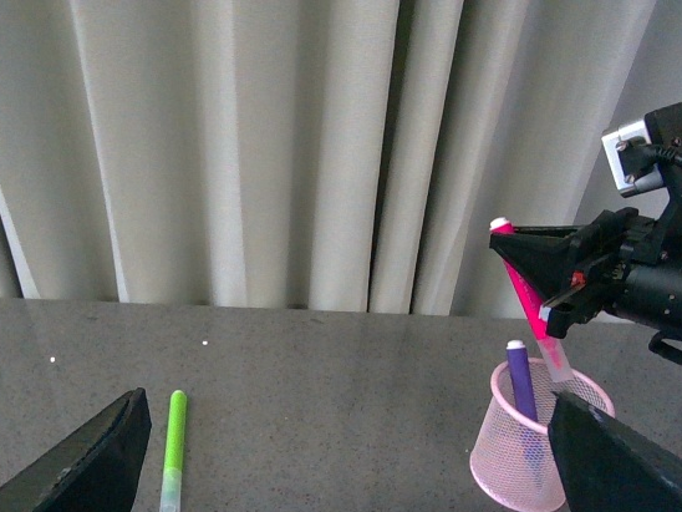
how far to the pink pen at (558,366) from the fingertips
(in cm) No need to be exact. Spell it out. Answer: Thirty-five centimetres.
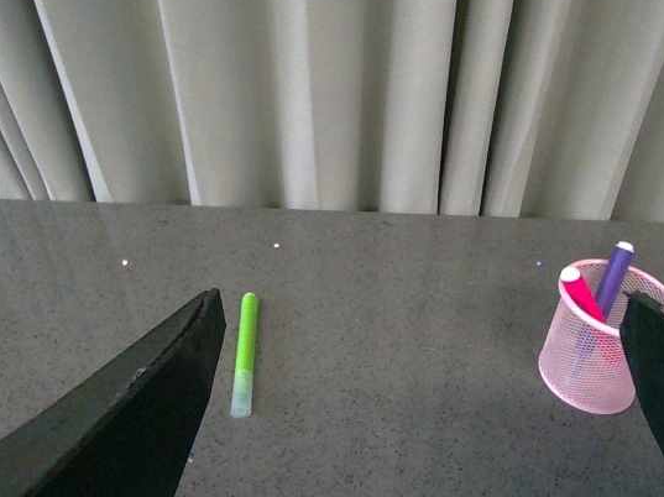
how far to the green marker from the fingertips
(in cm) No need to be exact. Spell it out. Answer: Thirty-nine centimetres.
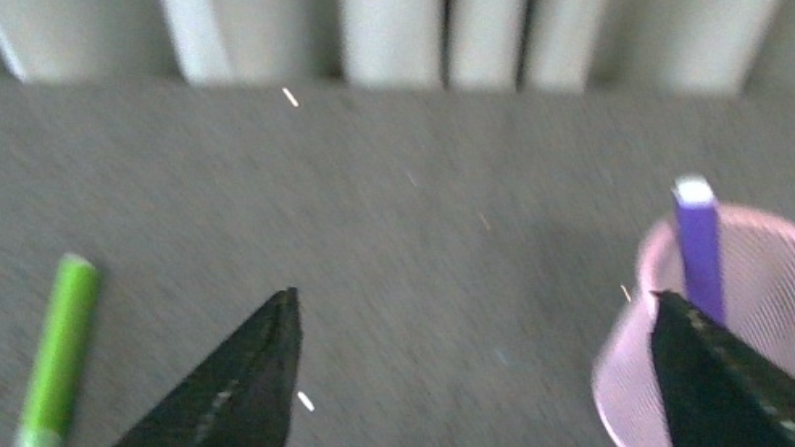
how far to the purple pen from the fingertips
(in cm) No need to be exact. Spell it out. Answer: Nineteen centimetres.
